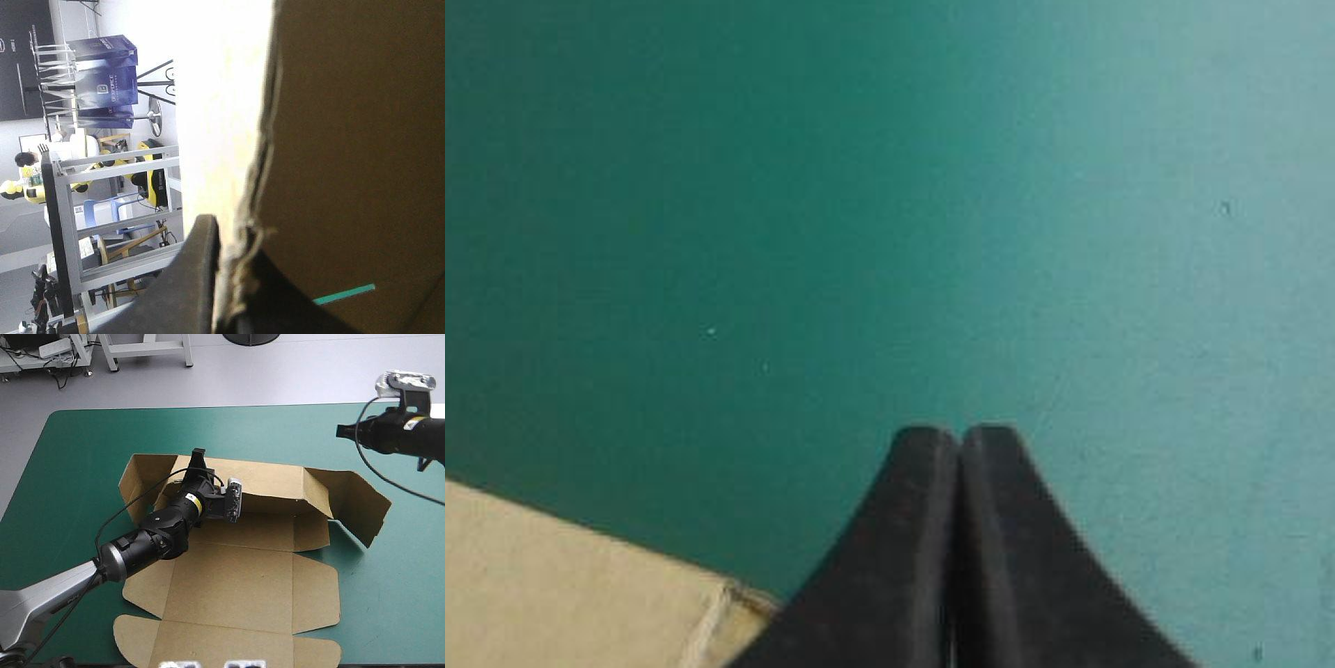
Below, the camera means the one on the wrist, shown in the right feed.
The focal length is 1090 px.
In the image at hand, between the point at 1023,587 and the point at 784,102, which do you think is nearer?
the point at 1023,587

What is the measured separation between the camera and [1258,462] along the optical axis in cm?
41.0

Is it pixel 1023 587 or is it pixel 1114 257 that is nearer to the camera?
pixel 1023 587

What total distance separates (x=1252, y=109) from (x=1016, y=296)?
0.133 meters

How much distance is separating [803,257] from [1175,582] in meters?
0.214

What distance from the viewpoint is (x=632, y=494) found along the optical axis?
1.584ft

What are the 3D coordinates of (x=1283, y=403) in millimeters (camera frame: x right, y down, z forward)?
(150, 26, 415)

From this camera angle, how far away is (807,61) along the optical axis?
0.543 m

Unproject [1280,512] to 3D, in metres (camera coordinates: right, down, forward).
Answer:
(0.142, 0.064, 0.402)

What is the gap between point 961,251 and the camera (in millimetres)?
481

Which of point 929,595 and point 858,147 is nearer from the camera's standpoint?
point 929,595

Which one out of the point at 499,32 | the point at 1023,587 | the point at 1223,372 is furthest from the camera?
the point at 499,32

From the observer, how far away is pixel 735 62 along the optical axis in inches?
21.90

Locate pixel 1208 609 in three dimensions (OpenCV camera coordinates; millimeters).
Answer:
(113, 97, 397)

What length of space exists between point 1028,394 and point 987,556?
358 millimetres

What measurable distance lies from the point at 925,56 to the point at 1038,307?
148 mm

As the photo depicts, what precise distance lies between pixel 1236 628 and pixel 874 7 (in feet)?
1.098

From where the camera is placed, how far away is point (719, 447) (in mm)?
479

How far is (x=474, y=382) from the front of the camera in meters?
0.528

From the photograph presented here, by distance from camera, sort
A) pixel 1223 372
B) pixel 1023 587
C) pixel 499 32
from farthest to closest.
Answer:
pixel 499 32, pixel 1223 372, pixel 1023 587

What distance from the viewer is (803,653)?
0.259ft

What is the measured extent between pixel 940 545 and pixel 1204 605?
0.331 metres

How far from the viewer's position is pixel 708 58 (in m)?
0.561
